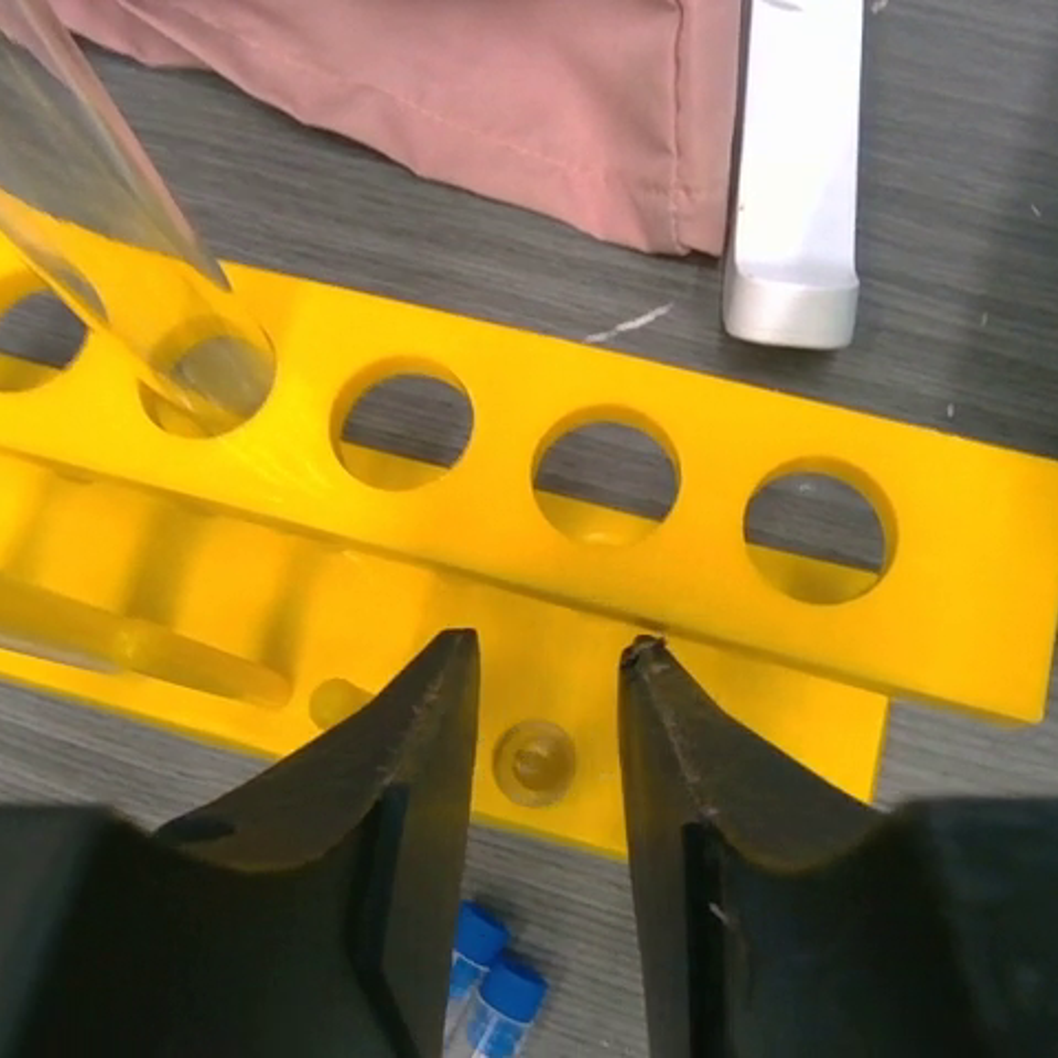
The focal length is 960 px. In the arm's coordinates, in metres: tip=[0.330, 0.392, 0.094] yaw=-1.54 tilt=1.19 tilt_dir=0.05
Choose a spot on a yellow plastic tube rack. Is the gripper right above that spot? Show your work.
Yellow plastic tube rack: pixel (322, 583)
Where the gripper would land: (561, 712)
Offset right in the picture ≈ -0.054 m
Offset up in the picture ≈ 0.029 m
Picture right, in the arm's axes = (cos(yaw), sin(yaw)) = (cos(-1.54), sin(-1.54)) = (0.031, -1.000)
Picture up, in the arm's axes = (-sin(yaw), cos(yaw)) = (1.000, 0.031)
Move = offset right × picture right + offset up × picture up = -0.054 × (0.031, -1.000) + 0.029 × (1.000, 0.031) = (0.027, 0.055) m
New position = tip + move = (0.330, 0.392) + (0.027, 0.055) = (0.357, 0.447) m
Length of the move = √(0.027² + 0.055²) = 0.061 m
Lined up (within 0.02 m)? 0.061 ≥ 0.02, so no
